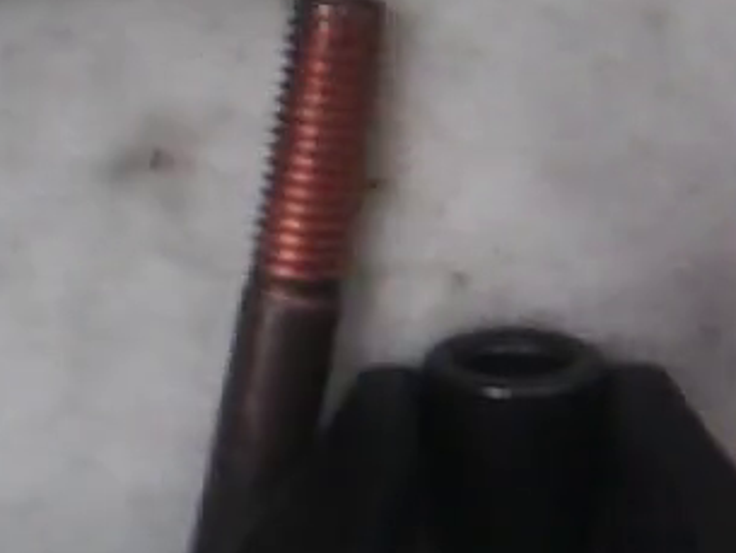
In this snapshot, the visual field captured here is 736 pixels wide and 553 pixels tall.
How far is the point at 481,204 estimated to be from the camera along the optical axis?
114 millimetres

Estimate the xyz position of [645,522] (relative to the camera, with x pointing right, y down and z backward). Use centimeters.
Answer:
(2.2, 1.9, -9.5)

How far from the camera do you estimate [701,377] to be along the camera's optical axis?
0.383 feet

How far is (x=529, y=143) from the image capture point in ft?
0.37

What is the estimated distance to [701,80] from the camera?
108 mm

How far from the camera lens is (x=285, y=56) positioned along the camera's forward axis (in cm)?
10.7

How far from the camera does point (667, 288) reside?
0.11m

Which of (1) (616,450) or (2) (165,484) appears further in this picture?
(2) (165,484)

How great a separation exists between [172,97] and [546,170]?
3.6cm

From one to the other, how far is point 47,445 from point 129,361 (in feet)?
0.04

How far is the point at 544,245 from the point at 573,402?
1.7 cm

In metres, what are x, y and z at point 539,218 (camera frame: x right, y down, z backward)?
(0.016, -0.005, -0.114)

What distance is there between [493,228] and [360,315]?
0.62 inches

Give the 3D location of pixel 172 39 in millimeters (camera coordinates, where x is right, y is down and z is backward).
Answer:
(-18, -22, -113)

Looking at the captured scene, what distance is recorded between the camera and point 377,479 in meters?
0.10

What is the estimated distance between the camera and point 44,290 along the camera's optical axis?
122mm

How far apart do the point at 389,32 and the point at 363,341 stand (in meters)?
0.03

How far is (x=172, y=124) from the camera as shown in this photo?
115 millimetres
